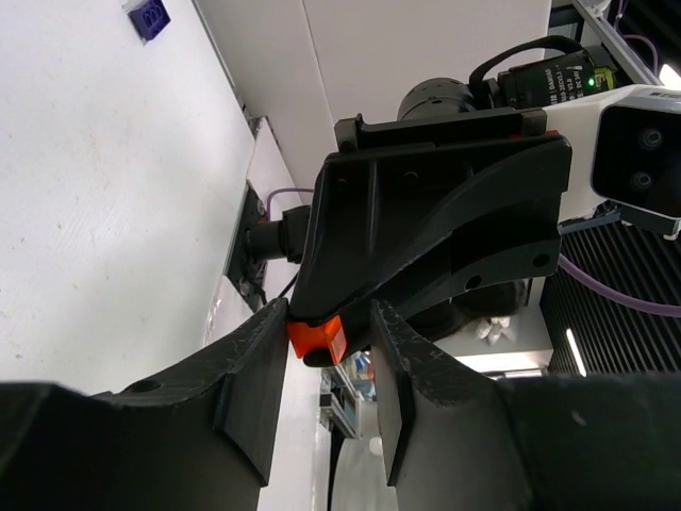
Input: Tell me the distance from the viewpoint to the spot at (197,274).
Output: Depth: 52.9 centimetres.
Input: Judging from the image, how far is the spot at (538,73) from the spot at (405,270)?
Output: roughly 14.7 centimetres
Input: Tell me how far into the scene the spot at (428,93) sits, measured from the camera.
Output: I'd say 25.2 centimetres.
